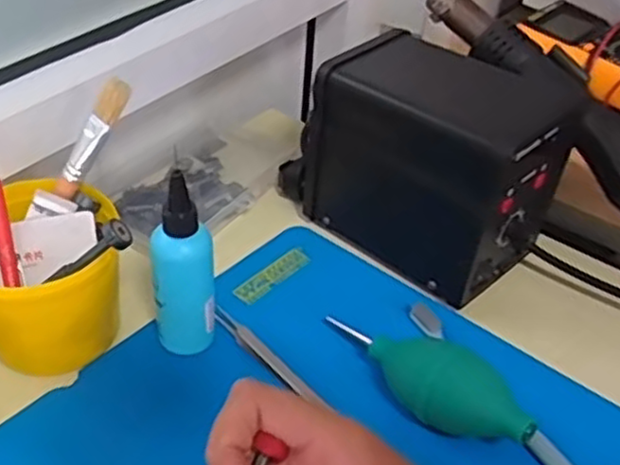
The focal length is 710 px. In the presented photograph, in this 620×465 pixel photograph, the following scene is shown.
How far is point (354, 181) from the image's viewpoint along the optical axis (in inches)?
21.06

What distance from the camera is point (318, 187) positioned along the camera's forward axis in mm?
561

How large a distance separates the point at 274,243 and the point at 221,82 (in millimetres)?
199

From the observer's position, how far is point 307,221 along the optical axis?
594mm

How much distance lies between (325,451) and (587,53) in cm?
50.6

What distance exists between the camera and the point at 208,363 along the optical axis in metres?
0.470

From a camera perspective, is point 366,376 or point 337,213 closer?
point 366,376

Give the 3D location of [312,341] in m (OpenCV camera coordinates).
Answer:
(0.000, 0.075, 0.493)

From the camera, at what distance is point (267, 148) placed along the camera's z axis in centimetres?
67.5

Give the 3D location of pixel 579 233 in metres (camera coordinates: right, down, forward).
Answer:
(0.206, 0.002, 0.602)

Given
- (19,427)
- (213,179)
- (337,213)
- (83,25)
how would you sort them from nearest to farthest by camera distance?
(19,427) → (337,213) → (213,179) → (83,25)

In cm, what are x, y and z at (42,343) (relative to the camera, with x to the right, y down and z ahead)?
(-16.9, 7.0, 42.4)

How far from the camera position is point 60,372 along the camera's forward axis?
17.63 inches

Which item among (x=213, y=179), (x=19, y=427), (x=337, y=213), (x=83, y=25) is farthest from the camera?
(x=83, y=25)

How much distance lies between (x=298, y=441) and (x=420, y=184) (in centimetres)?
25.9

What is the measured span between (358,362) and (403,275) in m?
0.093

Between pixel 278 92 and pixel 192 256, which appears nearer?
pixel 192 256

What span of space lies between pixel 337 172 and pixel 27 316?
25.1 centimetres

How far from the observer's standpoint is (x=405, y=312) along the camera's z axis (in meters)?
0.519

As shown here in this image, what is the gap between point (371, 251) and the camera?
1.844 feet

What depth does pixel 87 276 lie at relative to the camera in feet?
1.347

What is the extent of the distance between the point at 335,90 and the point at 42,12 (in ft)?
1.476

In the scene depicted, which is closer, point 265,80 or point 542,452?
point 542,452
